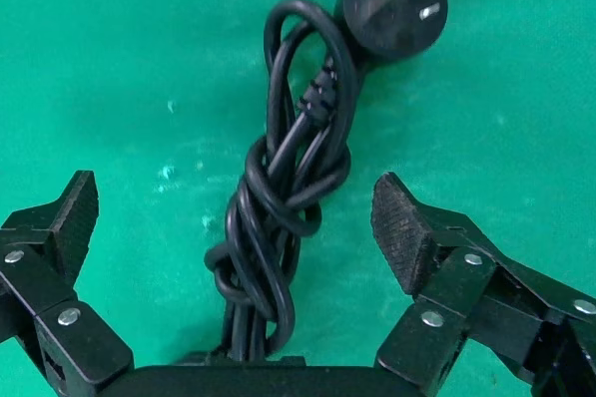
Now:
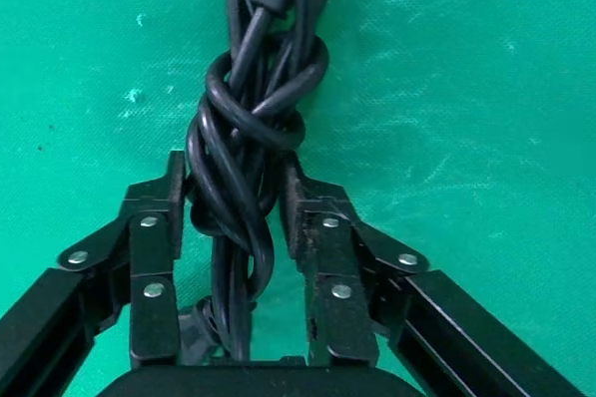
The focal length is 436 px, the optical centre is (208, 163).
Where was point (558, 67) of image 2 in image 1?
[544, 136]
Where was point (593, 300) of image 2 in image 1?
out of view
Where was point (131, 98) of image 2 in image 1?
[165, 174]
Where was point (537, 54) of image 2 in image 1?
[525, 126]
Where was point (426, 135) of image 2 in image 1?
[433, 198]
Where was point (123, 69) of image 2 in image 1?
[156, 149]
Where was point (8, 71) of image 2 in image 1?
[51, 153]
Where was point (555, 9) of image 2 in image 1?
[537, 88]
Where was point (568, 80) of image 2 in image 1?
[554, 147]
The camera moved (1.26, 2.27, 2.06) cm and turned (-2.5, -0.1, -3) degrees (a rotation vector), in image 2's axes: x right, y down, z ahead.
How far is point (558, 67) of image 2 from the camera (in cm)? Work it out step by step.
Match in image 1: (544, 136)
Lens distortion: small
With the camera's turn undone = (544, 136) rotated by (2.5, 0.1, 3) degrees = (548, 135)
Parallax in y = 135 - 67 = 68 px
Pixels from centre = 135 - 163 = -28 px
Depth = (focal length × move down - pixels from centre × move ahead) / parallax = (436 × 2.27 - (-28) × 2.06) / 68 = (989.72 - (-57.68)) / 68 = 1047.4 / 68 = 15.4 cm
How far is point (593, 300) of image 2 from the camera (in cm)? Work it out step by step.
Match in image 1: out of view, so can't triangulate
Estimated depth ≈ 16.5 cm
